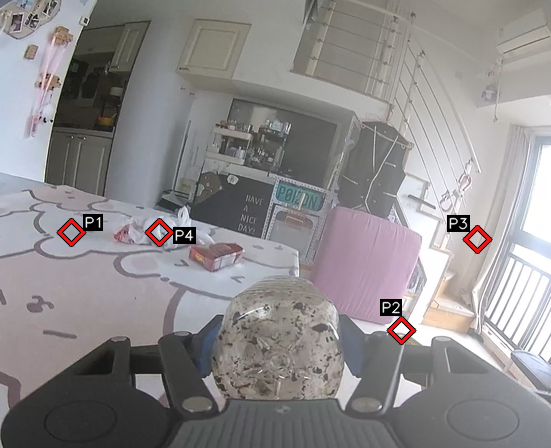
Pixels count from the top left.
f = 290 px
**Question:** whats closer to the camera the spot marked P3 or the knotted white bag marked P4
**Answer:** knotted white bag marked P4

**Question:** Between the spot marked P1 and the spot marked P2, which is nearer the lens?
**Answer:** spot marked P1

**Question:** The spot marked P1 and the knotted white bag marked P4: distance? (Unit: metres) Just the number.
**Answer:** 0.18

